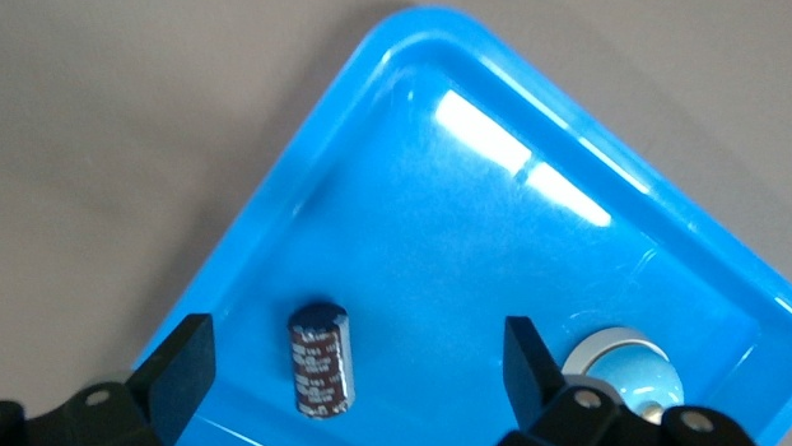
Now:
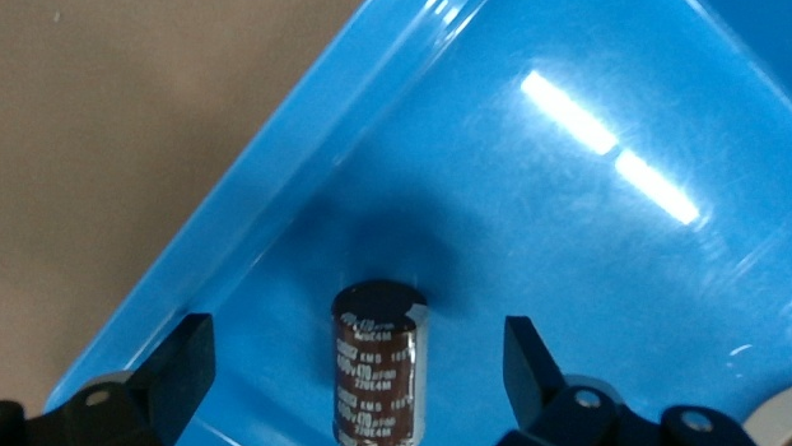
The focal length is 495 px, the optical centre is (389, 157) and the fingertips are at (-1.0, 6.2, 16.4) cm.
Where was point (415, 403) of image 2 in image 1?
[345, 377]
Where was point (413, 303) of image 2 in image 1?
[337, 314]
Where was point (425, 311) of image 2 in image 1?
[345, 318]
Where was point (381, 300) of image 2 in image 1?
[316, 314]
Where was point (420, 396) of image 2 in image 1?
[349, 373]
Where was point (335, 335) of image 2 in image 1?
[290, 341]
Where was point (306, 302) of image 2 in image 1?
[271, 324]
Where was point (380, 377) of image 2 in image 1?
[321, 363]
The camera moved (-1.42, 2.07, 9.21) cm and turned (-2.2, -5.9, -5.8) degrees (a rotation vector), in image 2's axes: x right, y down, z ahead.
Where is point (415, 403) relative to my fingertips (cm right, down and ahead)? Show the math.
Same point in image 1: (345, 377)
Lens distortion: small
Corrected for the turn = (345, 377) rotated by (2.2, 5.9, 5.8) degrees = (376, 351)
Parallax in y = 351 - 403 = -52 px
Pixels from centre = 351 - 157 = 194 px
Depth = (focal length · move down - pixels from centre · move ahead) / parallax = (495 · 2.07 - 194 · 9.21) / (-52) = (1024.65 - 1786.74) / (-52) = -762.09 / (-52) = 14.7 cm
Right of the camera = (x - centre x) · depth / focal length = (415 - 389) · 14.7 / 495 = 0.8 cm
Down from the camera = (y - centre y) · depth / focal length = (403 - 157) · 14.7 / 495 = 7.3 cm
Offset = (right, down, depth) - fingertips = (0.8, 7.3, 14.7) - (-1.0, 6.2, 16.4) = (1.8, 1.1, -1.7) cm
If I closed now, would that point be between the fingertips? maybe
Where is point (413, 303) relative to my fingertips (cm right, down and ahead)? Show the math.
Same point in image 1: (337, 314)
Lens distortion: small
Corrected for the turn = (337, 314) rotated by (2.2, 5.9, 5.8) degrees = (374, 289)
Parallax in x = 374 - 413 = -39 px
Pixels from centre = 374 - 389 = -15 px
Depth = (focal length · move right - pixels from centre · move ahead) / parallax = (495 · (-1.42) - (-15) · 9.21) / (-39) = (-702.9 - (-138.15)) / (-39) = -564.75 / (-39) = 14.5 cm
Right of the camera = (x - centre x) · depth / focal length = (413 - 389) · 14.5 / 495 = 0.7 cm
Down from the camera = (y - centre y) · depth / focal length = (303 - 157) · 14.5 / 495 = 4.3 cm
Offset = (right, down, depth) - fingertips = (0.7, 4.3, 14.5) - (-1.0, 6.2, 16.4) = (1.7, -1.9, -1.9) cm
If I closed now, would that point be between the fingertips? no
